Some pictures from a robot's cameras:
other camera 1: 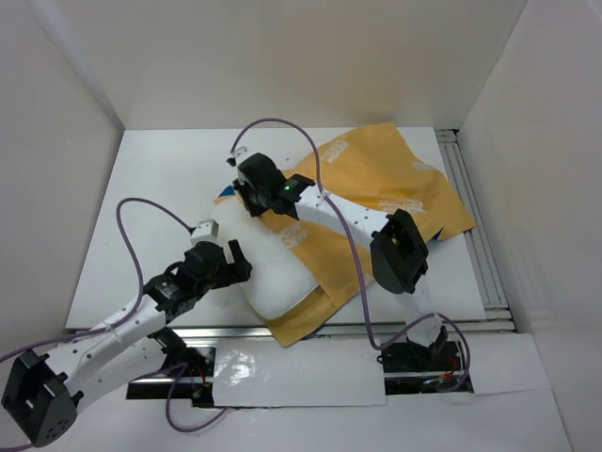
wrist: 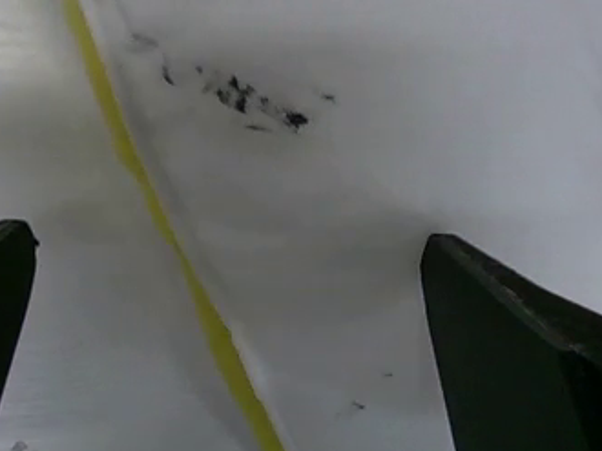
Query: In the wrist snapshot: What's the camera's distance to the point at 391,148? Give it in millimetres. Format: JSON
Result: {"result_mm": 197}
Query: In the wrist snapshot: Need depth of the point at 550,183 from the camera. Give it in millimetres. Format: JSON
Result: {"result_mm": 227}
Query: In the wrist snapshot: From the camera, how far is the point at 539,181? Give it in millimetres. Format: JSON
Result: {"result_mm": 224}
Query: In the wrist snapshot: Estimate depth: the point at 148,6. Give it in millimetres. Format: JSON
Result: {"result_mm": 168}
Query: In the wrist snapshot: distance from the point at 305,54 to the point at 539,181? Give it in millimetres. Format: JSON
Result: {"result_mm": 88}
